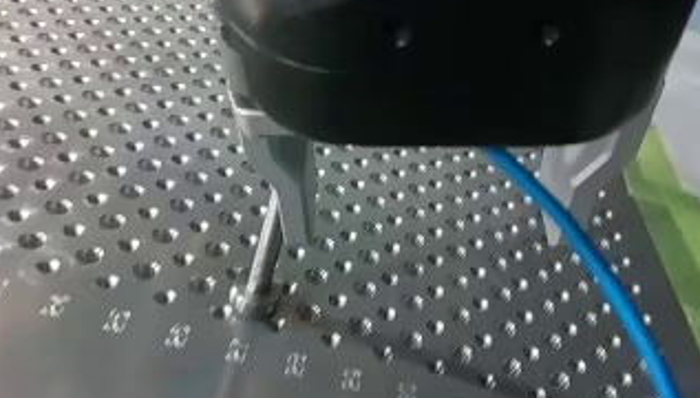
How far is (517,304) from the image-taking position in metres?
0.284

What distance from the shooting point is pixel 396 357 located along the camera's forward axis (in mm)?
243

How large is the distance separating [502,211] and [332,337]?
0.135m

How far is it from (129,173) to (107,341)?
89 millimetres

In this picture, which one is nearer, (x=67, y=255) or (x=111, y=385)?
(x=111, y=385)

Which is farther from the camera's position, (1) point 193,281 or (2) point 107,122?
(2) point 107,122

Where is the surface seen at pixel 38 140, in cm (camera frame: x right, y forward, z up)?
(-12.9, 28.6, 2.4)

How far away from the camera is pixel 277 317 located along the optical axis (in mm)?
243

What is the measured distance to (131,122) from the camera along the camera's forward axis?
1.027 ft

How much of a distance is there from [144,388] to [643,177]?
0.329 meters

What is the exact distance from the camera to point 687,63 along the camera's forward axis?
664 millimetres

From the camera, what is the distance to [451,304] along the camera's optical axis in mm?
273

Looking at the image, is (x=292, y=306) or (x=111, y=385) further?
(x=292, y=306)

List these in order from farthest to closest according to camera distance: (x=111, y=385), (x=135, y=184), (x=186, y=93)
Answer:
(x=186, y=93)
(x=135, y=184)
(x=111, y=385)

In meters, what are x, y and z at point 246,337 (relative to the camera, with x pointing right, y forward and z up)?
(-0.036, 0.232, -0.047)

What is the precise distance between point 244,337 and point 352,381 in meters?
0.040

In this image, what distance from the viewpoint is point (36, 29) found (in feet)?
1.163

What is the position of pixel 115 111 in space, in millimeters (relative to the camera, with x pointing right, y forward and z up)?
(-108, 316, 40)

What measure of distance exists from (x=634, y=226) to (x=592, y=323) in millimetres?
96

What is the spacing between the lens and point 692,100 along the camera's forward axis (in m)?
0.576

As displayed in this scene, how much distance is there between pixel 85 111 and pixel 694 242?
1.062 feet

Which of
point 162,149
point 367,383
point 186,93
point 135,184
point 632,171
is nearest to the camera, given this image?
point 367,383

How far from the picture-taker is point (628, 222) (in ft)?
1.194
